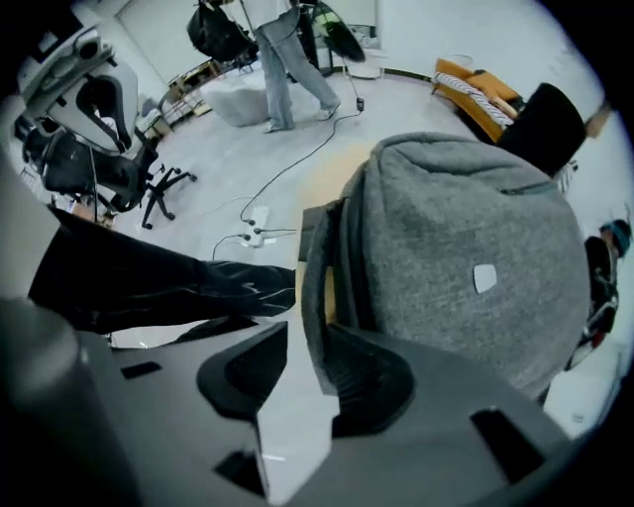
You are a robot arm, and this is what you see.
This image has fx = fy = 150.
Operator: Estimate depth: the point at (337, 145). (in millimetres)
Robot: 833 mm, roughly.
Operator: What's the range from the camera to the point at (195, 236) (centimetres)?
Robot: 75.1 cm.
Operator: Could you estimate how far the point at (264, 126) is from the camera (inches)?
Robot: About 37.6 in.
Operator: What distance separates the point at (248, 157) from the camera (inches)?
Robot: Looks like 34.1 in.
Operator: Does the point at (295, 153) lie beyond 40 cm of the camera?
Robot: Yes
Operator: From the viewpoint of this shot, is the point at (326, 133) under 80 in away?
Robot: Yes
